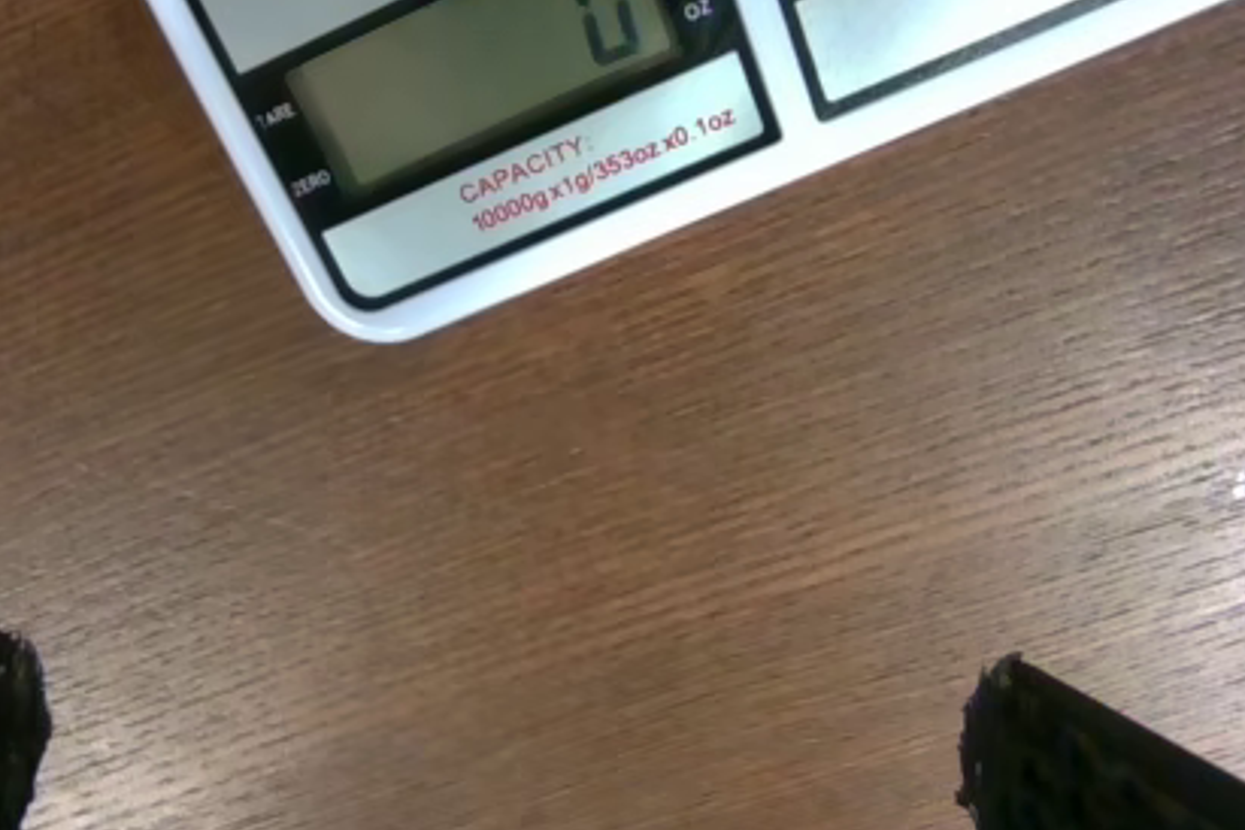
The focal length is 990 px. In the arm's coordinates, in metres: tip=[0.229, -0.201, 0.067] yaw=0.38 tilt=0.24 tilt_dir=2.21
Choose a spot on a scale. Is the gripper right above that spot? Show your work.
Scale: pixel (1007, 22)
Where the gripper would land: (545, 460)
Offset right in the picture ≈ 0.063 m
Offset up in the picture ≈ 0.071 m
Picture right, in the arm's axes = (cos(yaw), sin(yaw)) = (cos(0.38), sin(0.38)) = (0.929, 0.371)
Picture up, in the arm's axes = (-sin(yaw), cos(yaw)) = (-0.371, 0.929)
Move = offset right × picture right + offset up × picture up = 0.063 × (0.929, 0.371) + 0.071 × (-0.371, 0.929) = (0.032, 0.089) m
New position = tip + move = (0.229, -0.201) + (0.032, 0.089) = (0.261, -0.112) m
Distance to move = √(0.032² + 0.089²) = 0.095 m
Lined up (within 0.02 m)? 0.095 ≥ 0.02, so no
